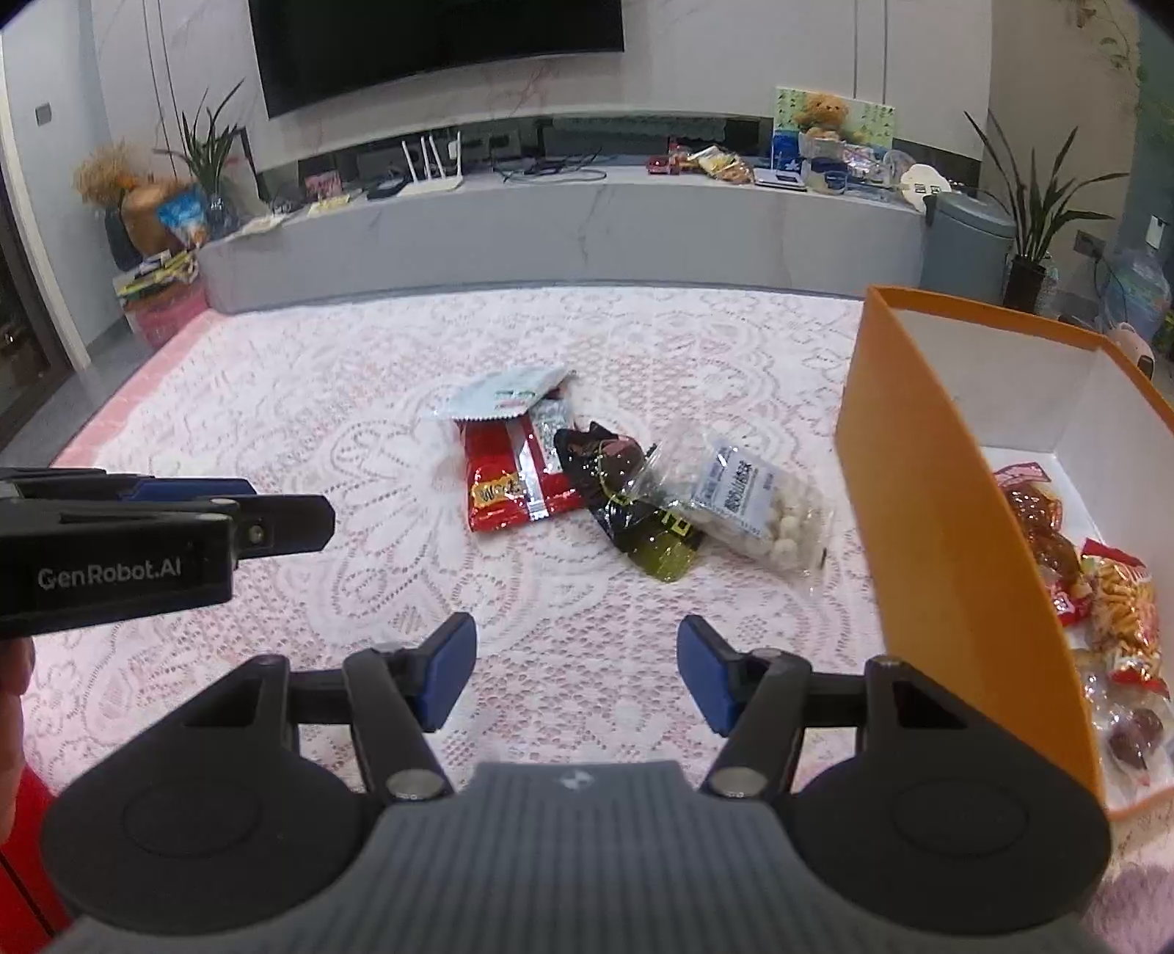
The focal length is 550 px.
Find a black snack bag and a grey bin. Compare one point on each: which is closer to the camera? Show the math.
Black snack bag: pixel (596, 459), depth ≈ 28.2 cm
Grey bin: pixel (968, 233), depth ≈ 98.6 cm
Depths: 28.2 < 98.6
Answer: black snack bag
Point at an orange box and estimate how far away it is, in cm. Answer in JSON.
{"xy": [980, 624], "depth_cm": 15.8}
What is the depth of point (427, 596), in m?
0.280
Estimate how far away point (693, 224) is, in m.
1.324
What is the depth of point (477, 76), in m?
1.272
